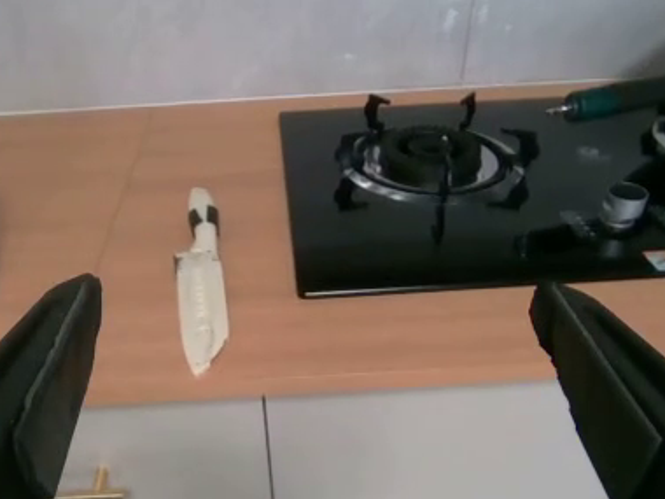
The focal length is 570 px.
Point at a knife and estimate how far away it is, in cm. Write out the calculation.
Pixel: (202, 298)
Endpoints: (178, 283), (223, 279)
Size in pixels = sqrt((223 - 178)^2 + (283 - 279)^2) = 45 px
True size: about 3.9 cm
Distance = focal length * true size / size in pixels = 570 * 3.9 / 45 = 49.4 cm
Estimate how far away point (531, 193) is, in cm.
59.2
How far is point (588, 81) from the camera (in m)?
0.84
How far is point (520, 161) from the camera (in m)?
0.63
